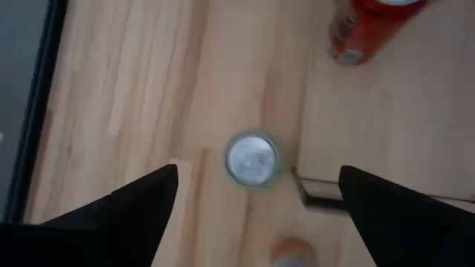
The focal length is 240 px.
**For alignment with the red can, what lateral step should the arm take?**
Right: 9.7 cm.

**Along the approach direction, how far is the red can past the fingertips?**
12.3 cm.

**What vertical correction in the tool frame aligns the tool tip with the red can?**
Up: 7.9 cm.

